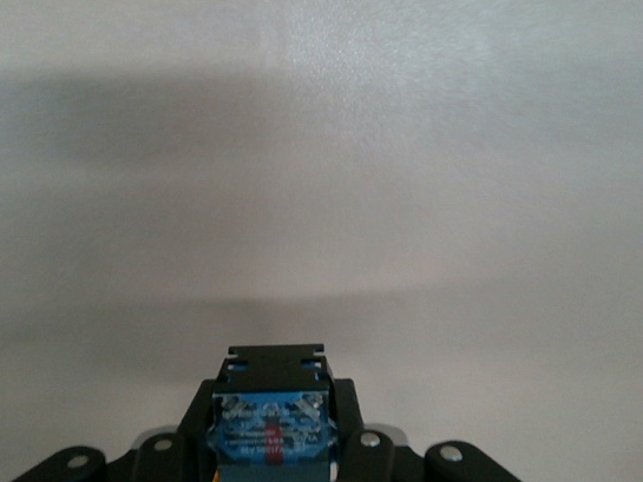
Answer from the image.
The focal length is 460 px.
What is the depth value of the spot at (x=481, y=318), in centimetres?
20.7 centimetres.
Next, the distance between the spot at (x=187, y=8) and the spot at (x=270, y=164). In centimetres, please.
6.2 centimetres.
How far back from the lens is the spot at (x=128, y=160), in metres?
0.171 metres.
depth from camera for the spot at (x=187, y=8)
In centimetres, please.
15.6 centimetres.
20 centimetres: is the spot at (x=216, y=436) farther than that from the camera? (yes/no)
No.
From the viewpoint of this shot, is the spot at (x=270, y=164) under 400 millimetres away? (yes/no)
Yes.
